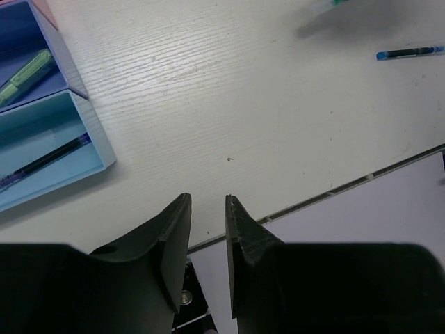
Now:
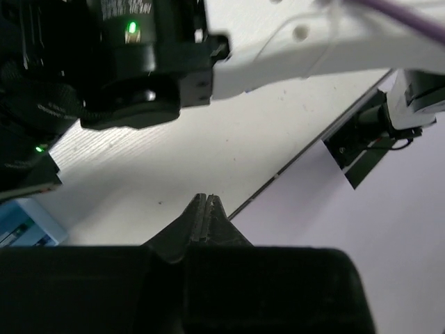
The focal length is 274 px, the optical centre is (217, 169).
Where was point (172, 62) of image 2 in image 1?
moved
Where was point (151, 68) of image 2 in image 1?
moved
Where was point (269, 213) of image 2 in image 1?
[345, 216]
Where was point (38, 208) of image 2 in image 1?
[92, 115]
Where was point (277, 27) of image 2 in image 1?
out of view
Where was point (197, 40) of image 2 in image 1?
out of view
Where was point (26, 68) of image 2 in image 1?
out of view
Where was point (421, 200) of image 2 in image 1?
out of view
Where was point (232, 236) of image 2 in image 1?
on the gripper
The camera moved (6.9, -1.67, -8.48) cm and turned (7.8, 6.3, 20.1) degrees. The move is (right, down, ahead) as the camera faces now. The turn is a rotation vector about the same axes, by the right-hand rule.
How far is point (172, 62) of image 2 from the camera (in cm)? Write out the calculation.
Match in image 1: it moved, so can't triangulate
Depth ≈ 12.4 cm
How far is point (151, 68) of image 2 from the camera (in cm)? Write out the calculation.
Match in image 1: it moved, so can't triangulate
Depth ≈ 12.2 cm
